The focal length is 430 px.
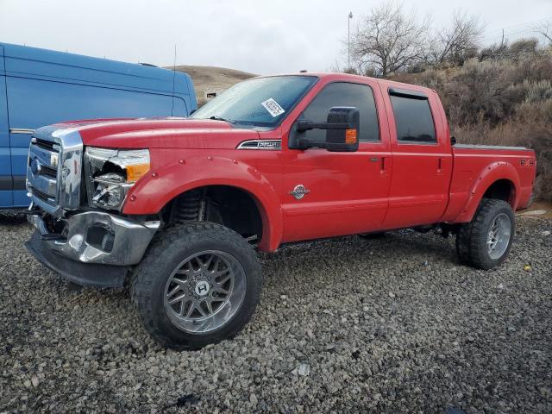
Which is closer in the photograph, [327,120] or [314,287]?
[327,120]

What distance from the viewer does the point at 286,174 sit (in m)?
3.21

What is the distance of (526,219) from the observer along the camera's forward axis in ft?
25.2

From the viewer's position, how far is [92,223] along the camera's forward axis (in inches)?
103

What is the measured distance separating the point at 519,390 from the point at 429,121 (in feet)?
8.98

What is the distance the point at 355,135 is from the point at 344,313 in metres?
1.46

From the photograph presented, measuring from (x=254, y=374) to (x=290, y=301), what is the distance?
45.5 inches

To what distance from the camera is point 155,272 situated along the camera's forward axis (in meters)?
2.62

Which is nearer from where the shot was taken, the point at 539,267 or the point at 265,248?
the point at 265,248

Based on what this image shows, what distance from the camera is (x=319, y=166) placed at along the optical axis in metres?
3.38

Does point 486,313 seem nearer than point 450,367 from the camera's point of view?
No

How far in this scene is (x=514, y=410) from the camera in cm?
238

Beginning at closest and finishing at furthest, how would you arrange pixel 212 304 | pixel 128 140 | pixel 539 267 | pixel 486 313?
1. pixel 128 140
2. pixel 212 304
3. pixel 486 313
4. pixel 539 267

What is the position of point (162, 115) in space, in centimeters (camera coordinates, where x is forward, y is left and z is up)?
(703, 186, 151)

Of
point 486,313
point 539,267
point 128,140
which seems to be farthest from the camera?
point 539,267

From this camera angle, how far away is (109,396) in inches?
92.3

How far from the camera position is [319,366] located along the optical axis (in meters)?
2.72

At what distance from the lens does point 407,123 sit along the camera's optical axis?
4176 mm

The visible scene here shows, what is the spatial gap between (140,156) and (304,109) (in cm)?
137

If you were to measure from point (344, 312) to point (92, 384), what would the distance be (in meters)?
1.96

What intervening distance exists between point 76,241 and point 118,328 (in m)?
0.80

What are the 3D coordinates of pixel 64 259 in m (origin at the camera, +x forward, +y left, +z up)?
(2.80, 1.39, -0.34)

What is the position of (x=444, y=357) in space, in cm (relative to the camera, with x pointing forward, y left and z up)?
(292, -115, -103)
